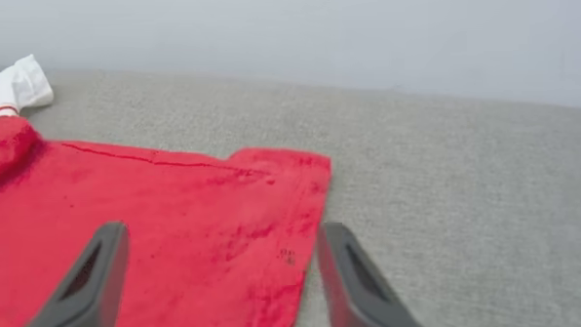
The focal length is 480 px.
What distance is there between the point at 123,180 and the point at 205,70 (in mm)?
344

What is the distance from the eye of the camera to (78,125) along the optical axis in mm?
336

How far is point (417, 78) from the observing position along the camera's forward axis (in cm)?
55.9

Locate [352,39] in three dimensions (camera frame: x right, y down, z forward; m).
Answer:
(0.064, -0.133, 0.546)

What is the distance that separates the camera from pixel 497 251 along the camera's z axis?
24.6 cm

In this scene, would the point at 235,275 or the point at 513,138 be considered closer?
the point at 235,275

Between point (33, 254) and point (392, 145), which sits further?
point (392, 145)

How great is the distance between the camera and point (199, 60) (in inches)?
23.32

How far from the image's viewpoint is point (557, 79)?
0.533 m

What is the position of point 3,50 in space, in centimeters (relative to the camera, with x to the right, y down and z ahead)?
(-40.8, -16.5, 63.9)

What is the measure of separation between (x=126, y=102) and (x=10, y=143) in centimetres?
11.2

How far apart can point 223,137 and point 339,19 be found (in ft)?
0.875

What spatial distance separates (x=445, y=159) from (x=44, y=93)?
29.7 centimetres

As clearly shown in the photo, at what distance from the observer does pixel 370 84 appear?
0.573 metres

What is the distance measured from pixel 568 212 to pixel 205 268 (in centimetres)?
19.4

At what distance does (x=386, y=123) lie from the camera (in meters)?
0.348

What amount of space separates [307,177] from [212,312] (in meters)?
0.102

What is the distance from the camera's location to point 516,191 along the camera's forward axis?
28.4cm

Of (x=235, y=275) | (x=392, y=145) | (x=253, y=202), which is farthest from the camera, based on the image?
(x=392, y=145)

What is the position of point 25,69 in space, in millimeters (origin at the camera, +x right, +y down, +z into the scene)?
(-210, -76, 359)

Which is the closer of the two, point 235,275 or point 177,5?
point 235,275

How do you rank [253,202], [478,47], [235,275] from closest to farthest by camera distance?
[235,275] → [253,202] → [478,47]

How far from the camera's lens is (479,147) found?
32.1 centimetres
